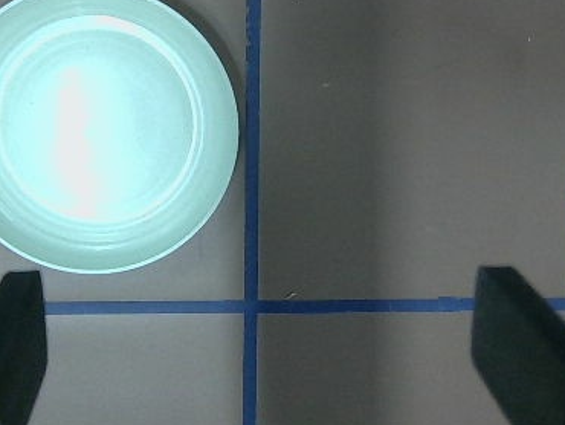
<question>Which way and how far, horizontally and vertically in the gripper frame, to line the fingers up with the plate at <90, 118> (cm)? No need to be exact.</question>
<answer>It's 10 cm to the left and 4 cm down in the gripper's frame.</answer>
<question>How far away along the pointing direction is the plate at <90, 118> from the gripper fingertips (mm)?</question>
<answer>About 333 mm.</answer>
